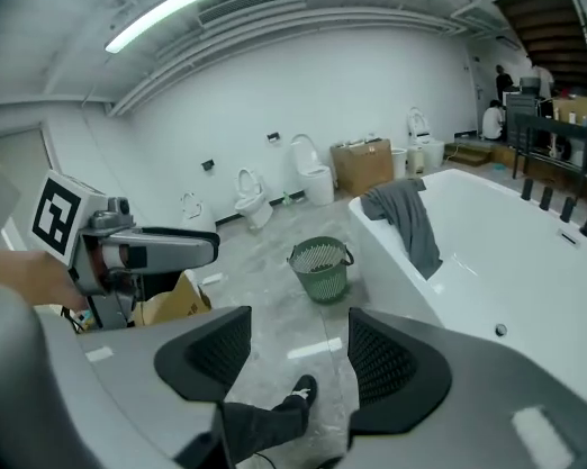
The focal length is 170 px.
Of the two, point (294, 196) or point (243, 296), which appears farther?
point (294, 196)

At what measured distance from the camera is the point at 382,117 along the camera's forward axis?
214.6 cm

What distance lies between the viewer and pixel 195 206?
236.2cm

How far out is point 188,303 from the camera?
0.971 metres

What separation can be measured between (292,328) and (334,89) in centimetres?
291.1

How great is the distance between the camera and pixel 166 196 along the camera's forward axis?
2511 millimetres

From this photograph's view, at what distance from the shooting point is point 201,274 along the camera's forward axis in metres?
1.722

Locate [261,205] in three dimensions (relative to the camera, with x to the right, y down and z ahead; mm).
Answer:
(-446, -403, 2306)

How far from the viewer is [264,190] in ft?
8.052

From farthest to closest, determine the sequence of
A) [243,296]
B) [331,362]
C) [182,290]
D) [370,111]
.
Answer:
[370,111]
[243,296]
[182,290]
[331,362]

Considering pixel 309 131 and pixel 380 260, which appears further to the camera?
pixel 309 131

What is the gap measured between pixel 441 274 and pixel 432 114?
10.593ft

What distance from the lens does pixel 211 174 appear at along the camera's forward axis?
2.439 meters

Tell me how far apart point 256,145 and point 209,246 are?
2.559 m

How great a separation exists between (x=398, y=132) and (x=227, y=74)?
9.239 feet

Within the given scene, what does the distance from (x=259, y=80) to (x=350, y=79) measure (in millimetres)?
1336

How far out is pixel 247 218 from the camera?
7.002 feet

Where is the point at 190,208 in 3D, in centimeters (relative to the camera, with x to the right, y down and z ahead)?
(-157.6, -38.0, 237.4)

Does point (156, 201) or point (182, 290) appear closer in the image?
point (182, 290)

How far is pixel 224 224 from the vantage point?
2832 mm

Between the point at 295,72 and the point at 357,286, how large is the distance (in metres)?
2.749

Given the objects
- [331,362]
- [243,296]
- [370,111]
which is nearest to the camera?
[331,362]

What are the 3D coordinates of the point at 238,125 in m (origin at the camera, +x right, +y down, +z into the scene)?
(-0.807, -1.561, 2.130)
